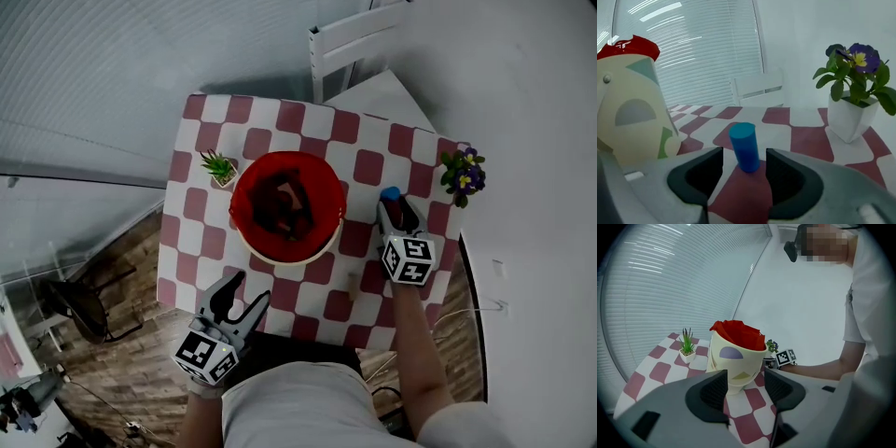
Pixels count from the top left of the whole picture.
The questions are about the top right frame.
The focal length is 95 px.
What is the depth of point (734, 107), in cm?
31.1
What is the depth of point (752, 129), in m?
0.098
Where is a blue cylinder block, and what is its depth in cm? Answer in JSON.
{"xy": [745, 146], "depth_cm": 9.2}
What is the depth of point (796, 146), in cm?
12.8
